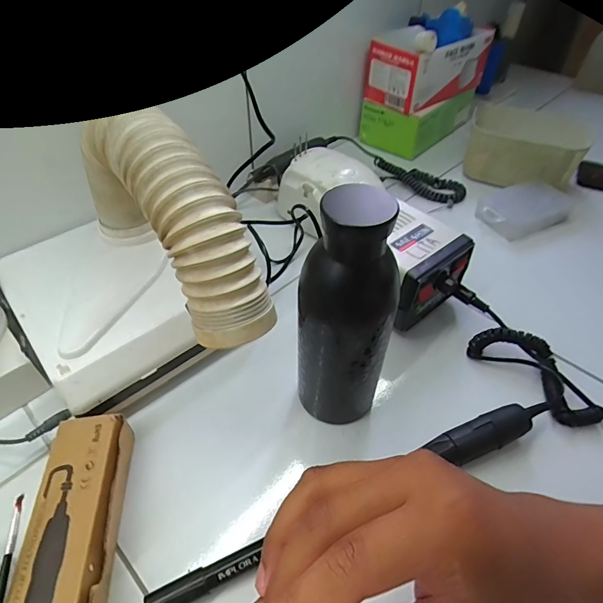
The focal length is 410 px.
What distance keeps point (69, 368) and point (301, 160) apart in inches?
14.74

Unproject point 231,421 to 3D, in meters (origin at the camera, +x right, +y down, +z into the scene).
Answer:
(-0.065, 0.111, 0.377)

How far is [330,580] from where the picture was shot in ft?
0.47

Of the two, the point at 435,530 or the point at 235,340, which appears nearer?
the point at 435,530

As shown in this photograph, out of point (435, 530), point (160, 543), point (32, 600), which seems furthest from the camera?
point (160, 543)

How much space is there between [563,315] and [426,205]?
50.0 centimetres

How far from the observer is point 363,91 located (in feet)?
2.29

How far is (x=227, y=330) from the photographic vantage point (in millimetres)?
281

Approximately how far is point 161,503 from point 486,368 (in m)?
0.33

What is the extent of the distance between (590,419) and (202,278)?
0.36 metres

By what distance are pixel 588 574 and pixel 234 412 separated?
0.907 feet

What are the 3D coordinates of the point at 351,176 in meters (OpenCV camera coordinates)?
(0.063, -0.159, 0.514)

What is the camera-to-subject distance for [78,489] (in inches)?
11.40

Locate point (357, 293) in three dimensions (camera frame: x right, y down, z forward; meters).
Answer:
(0.036, -0.005, 0.264)

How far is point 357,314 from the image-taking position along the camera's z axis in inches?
10.71

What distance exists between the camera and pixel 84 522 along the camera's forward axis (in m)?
0.28

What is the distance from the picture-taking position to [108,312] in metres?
0.37

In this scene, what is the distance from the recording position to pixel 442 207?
0.61m

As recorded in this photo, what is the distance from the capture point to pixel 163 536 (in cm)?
31.1

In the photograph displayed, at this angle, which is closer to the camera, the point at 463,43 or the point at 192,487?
the point at 192,487

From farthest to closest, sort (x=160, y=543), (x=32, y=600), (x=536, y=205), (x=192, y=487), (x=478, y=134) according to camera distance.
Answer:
(x=478, y=134), (x=536, y=205), (x=192, y=487), (x=160, y=543), (x=32, y=600)

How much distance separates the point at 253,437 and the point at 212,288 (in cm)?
16.2

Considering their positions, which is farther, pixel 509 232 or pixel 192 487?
pixel 509 232
